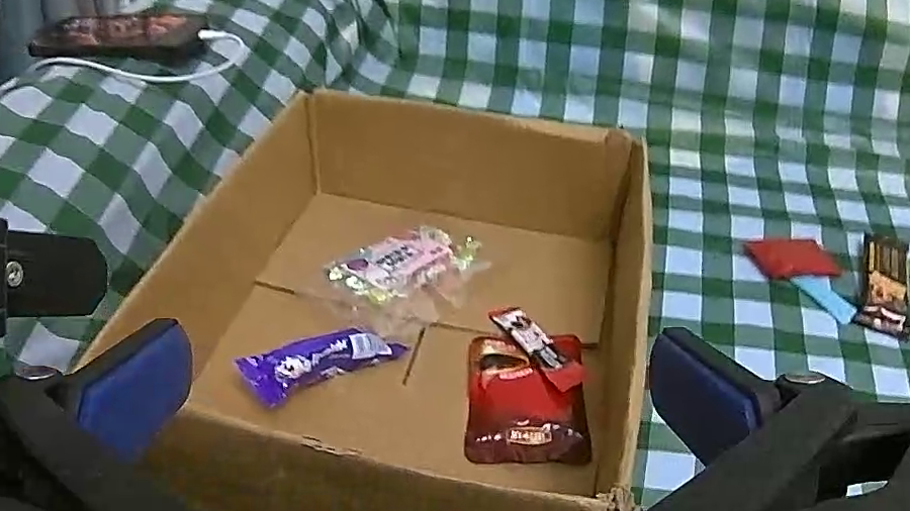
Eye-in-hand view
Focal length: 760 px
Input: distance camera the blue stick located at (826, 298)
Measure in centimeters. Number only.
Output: 56.6
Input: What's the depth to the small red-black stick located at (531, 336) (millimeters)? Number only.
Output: 500
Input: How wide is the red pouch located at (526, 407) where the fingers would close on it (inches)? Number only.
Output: 2.8
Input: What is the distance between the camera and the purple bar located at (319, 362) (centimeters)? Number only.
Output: 45.8
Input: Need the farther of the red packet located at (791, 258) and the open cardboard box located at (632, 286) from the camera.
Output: red packet
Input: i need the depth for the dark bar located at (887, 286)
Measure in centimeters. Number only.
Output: 55.5
